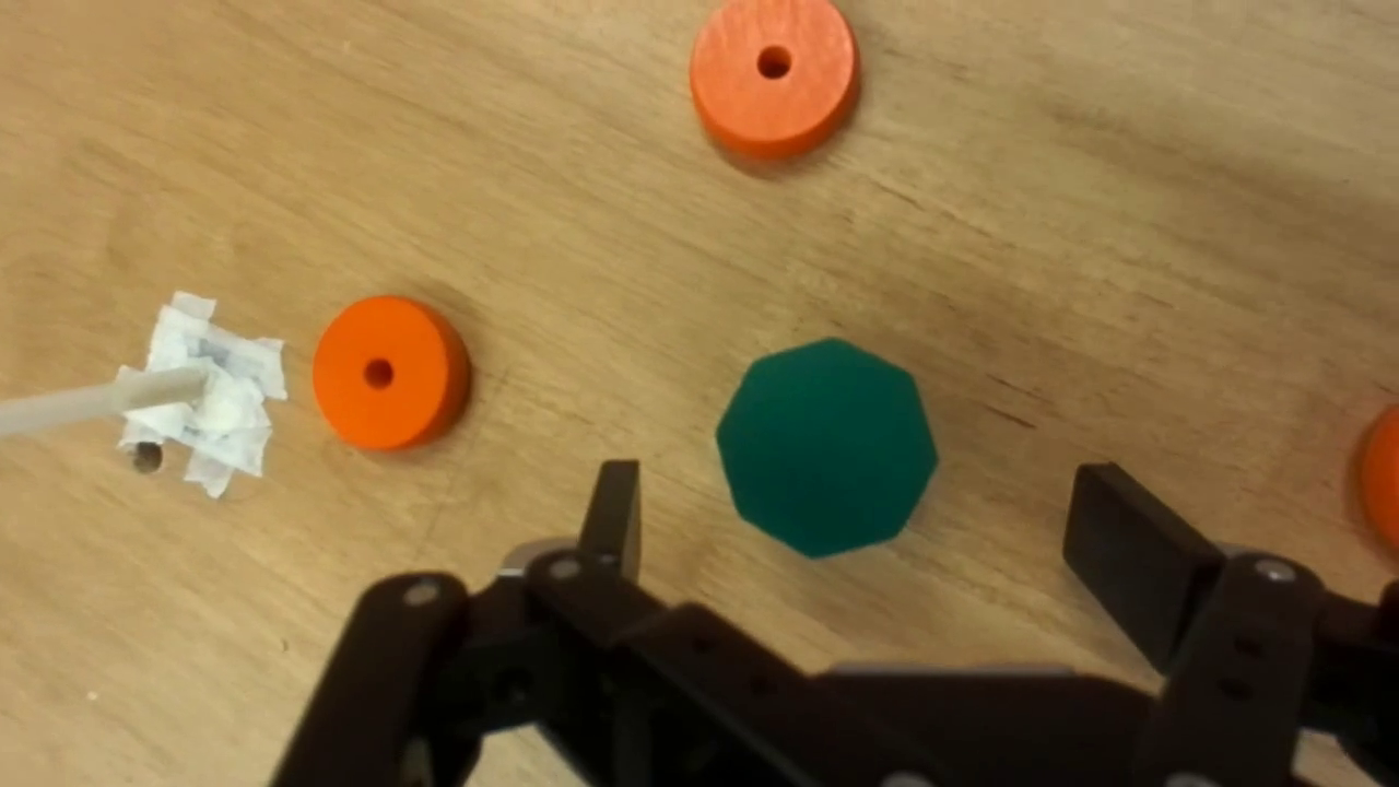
Q1. distance camera the green block
(Unit: cm) Leave out the unit.
A1. 13.9

Q2. For my lab report, what is the width of the green block, in cm? Leave out the unit.
A2. 3.7

